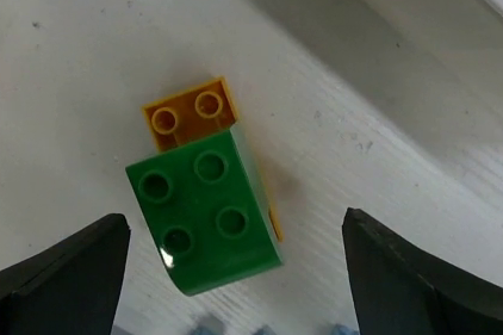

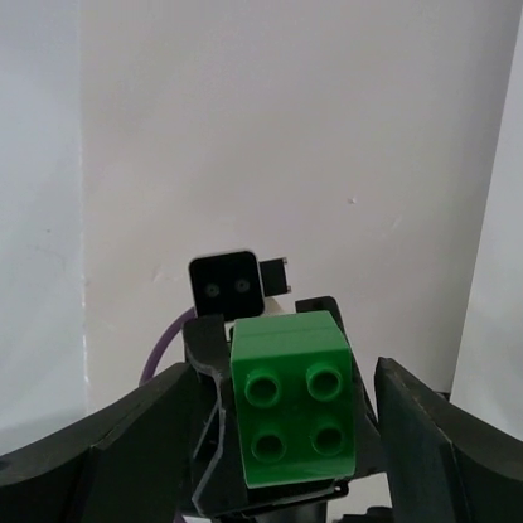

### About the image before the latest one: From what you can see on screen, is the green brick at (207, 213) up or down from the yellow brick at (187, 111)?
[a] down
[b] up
a

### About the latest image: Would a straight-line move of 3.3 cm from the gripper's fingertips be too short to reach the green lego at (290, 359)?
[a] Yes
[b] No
b

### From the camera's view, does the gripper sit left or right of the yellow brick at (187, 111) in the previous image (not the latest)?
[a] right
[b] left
a

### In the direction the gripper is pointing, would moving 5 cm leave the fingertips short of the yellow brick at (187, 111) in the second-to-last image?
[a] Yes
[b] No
b

